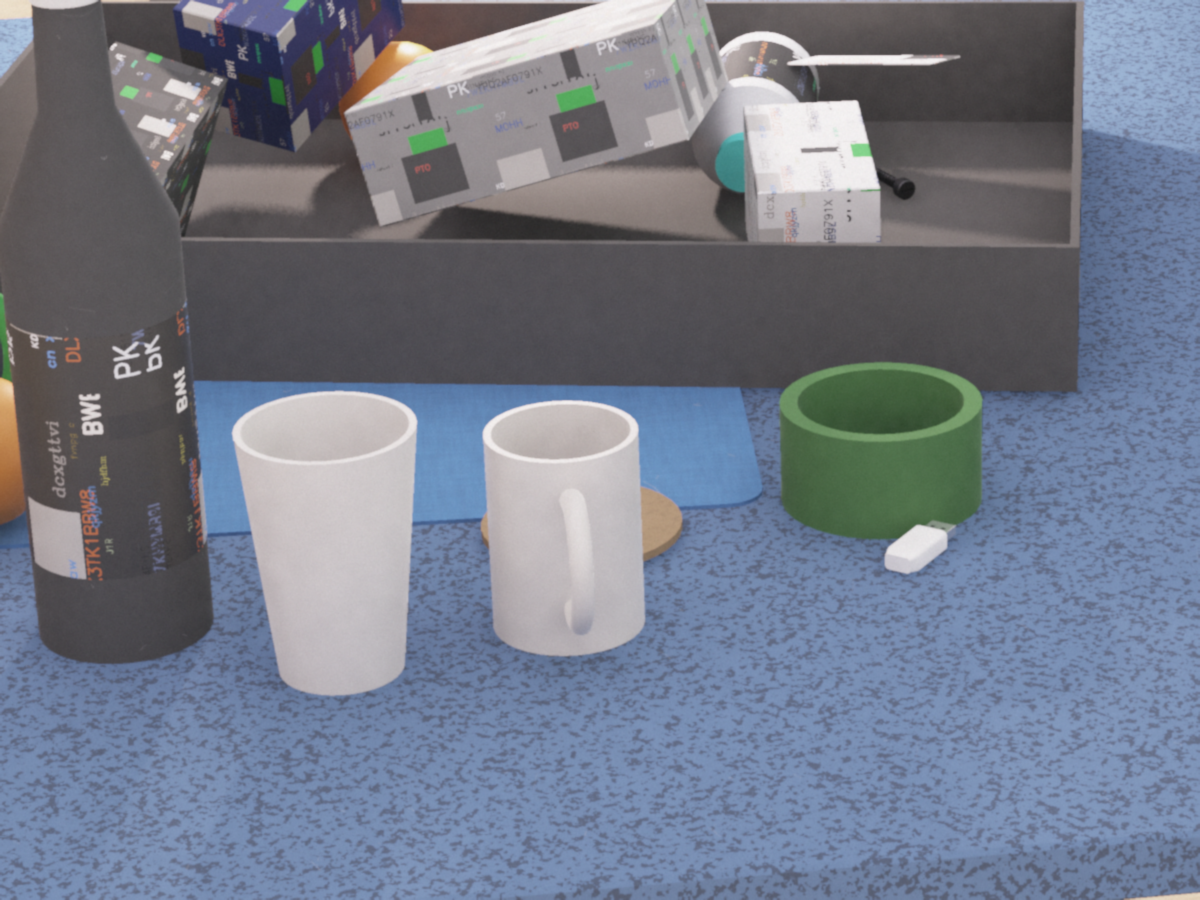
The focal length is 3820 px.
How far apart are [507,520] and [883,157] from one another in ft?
2.070

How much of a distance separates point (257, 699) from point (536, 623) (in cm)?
12.2

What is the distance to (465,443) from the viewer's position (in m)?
1.830

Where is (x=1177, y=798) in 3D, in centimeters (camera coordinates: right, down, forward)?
(22.5, 13.6, 149.0)

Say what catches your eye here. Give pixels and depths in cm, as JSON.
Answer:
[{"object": "bolt", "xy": [898, 185], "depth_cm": 210.4}, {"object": "box", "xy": [536, 104], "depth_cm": 190.5}]

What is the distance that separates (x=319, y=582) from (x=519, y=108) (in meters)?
0.411

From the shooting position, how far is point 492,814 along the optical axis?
4.919 ft

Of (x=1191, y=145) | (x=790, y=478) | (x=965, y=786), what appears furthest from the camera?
(x=1191, y=145)

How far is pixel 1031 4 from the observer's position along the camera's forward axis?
7.193 ft

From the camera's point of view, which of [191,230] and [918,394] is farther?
[191,230]

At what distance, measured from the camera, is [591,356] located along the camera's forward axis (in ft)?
6.178

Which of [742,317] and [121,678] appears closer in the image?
[121,678]

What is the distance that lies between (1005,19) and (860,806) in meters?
0.814

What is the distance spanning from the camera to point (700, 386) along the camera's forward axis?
1882 millimetres

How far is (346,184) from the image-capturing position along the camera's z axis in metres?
2.166

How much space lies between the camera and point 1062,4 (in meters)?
2.190

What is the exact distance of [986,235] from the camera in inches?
80.82

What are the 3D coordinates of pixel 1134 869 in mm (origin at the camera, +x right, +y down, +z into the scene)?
(205, 161, 1469)
